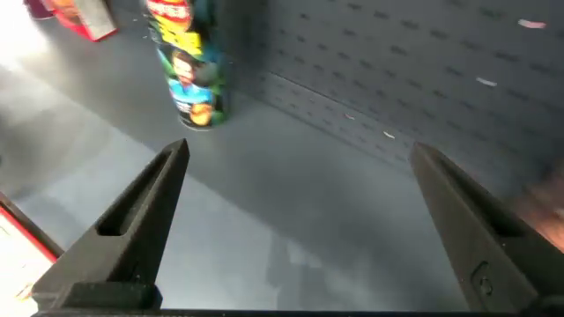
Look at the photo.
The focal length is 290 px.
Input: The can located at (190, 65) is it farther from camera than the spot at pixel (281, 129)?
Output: Nope
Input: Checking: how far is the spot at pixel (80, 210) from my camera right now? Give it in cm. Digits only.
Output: 31.3
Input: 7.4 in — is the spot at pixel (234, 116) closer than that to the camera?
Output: Nope
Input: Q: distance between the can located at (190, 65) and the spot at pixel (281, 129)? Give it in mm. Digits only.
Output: 142
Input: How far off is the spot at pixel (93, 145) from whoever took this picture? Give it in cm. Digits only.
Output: 36.0
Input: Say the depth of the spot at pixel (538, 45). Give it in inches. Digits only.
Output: 7.8
